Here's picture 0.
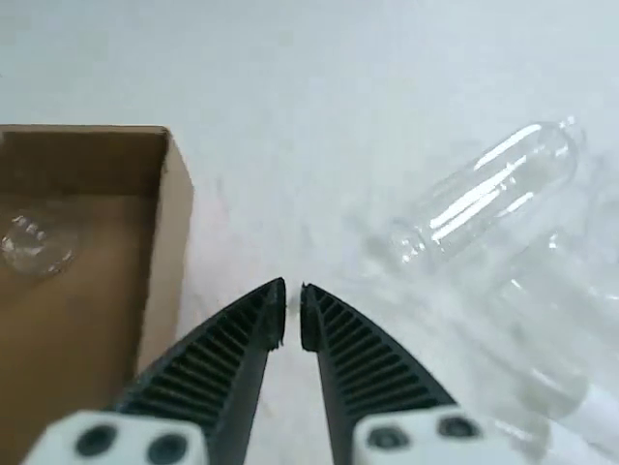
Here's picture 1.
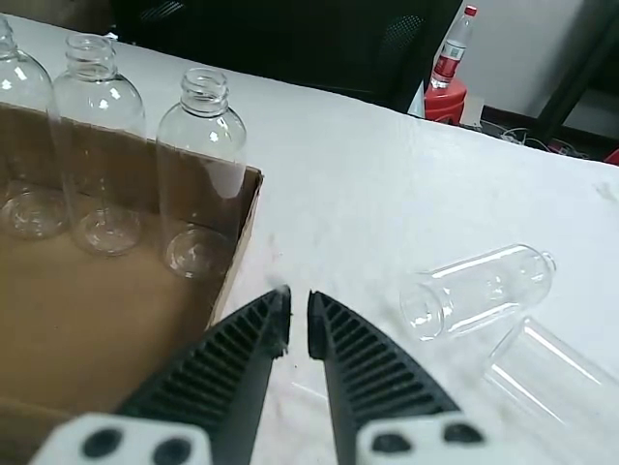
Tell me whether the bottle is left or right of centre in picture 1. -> left
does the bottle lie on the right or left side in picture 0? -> right
